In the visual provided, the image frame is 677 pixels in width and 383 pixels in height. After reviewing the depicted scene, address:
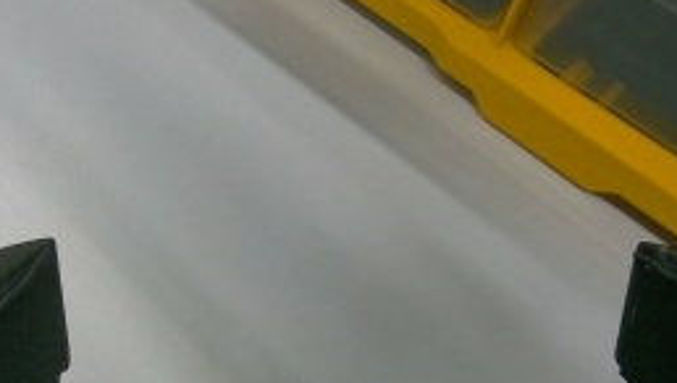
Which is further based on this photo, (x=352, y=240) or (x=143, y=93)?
(x=143, y=93)

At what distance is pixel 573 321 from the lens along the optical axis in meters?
0.194

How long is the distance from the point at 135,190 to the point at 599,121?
0.165m

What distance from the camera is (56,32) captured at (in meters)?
0.235

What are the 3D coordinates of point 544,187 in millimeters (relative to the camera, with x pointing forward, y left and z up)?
(222, -77, 1)

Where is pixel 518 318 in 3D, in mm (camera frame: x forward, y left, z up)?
(192, -59, -43)

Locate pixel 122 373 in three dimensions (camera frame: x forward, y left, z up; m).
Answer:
(0.166, 0.066, -0.056)

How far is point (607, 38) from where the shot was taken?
0.196 m

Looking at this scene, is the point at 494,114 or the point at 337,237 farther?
the point at 494,114

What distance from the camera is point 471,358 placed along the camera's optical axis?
7.22 inches

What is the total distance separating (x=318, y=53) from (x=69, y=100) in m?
0.103

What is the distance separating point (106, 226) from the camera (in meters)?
0.191

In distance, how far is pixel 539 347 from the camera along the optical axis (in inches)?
7.40

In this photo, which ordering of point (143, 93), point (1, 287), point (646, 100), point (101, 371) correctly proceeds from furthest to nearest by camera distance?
point (143, 93), point (646, 100), point (101, 371), point (1, 287)

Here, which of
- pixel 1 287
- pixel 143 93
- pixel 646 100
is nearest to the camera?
pixel 1 287

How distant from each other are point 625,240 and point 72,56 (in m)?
0.226

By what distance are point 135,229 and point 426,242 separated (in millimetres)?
102

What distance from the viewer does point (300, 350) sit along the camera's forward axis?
177 mm

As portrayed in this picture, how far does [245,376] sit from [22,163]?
11.3cm

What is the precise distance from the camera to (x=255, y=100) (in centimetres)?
22.8

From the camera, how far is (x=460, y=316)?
19.0cm
